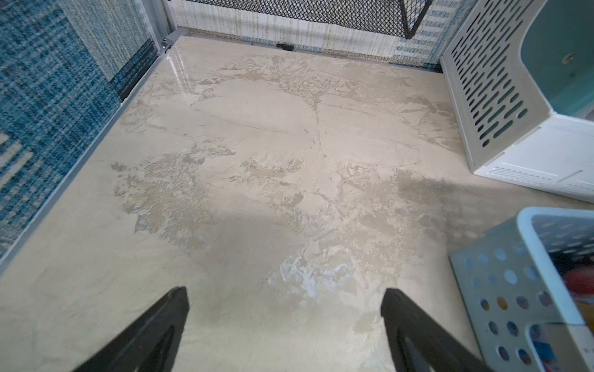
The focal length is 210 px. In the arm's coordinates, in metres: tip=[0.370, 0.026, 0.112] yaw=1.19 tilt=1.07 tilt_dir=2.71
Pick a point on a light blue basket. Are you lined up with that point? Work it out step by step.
Light blue basket: at (510, 282)
Spot straight below the gripper: (279, 313)
Offset right in the picture: about 0.157 m
Offset up in the picture: about 0.013 m
Picture right, in the arm's axes = (cos(yaw), sin(yaw)) = (cos(1.19), sin(1.19)) = (0.372, 0.928)
Picture up, in the arm's axes = (-sin(yaw), cos(yaw)) = (-0.928, 0.372)
Move = offset right * picture right + offset up * picture up = 0.157 * (0.372, 0.928) + 0.013 * (-0.928, 0.372) = (0.046, 0.151) m
Target = tip + move = (0.370, 0.026) + (0.046, 0.151) = (0.416, 0.177) m
Distance to move = sqrt(0.046^2 + 0.151^2) = 0.158 m
Lined up (within 0.02 m)? 0.158 >= 0.02, so no
